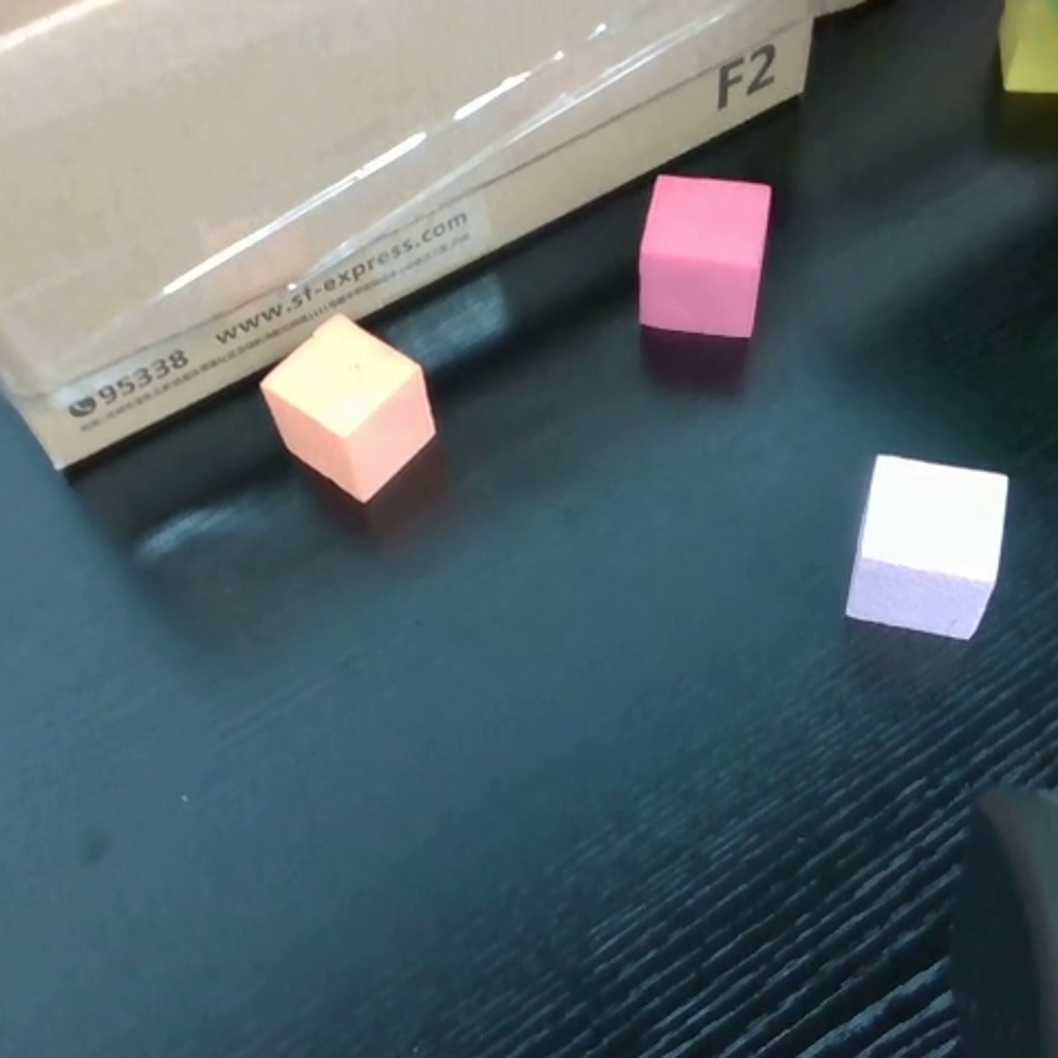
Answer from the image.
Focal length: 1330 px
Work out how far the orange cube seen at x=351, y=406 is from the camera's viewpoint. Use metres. roughly 0.410 metres
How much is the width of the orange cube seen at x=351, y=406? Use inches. roughly 2.0 inches
